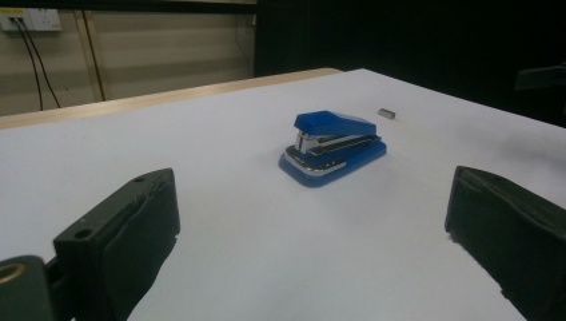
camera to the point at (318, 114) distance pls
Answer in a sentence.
The depth of the point at (318, 114) is 286 mm.
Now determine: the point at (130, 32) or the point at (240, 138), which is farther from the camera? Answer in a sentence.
Ranking the point at (130, 32) and the point at (240, 138) by depth, the farther comes out as the point at (130, 32).
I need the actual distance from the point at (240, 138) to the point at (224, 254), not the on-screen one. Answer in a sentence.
Measured in 3D, the distance from the point at (240, 138) to the point at (224, 254) is 173 mm.
